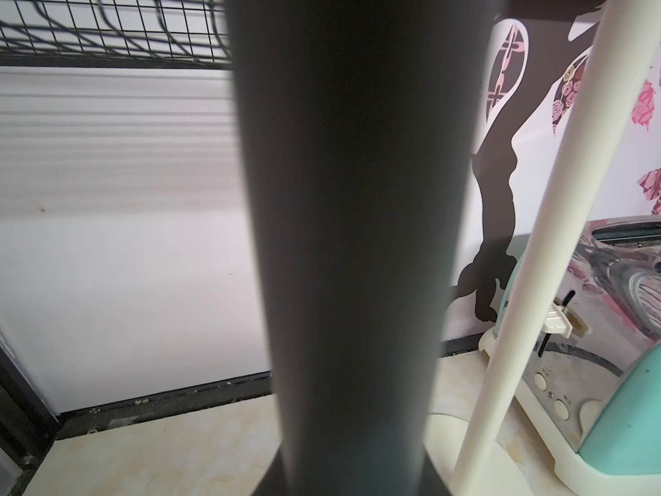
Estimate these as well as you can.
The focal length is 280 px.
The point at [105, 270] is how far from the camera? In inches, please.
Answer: Estimated at 11.2 inches.
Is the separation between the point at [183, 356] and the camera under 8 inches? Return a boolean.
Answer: false
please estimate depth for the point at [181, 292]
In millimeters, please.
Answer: Estimated at 311 millimeters.
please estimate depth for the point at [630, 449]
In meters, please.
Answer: Maybe 0.215 meters.
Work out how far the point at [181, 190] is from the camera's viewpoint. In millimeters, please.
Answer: 264 millimeters, roughly.
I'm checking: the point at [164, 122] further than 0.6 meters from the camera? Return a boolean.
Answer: false
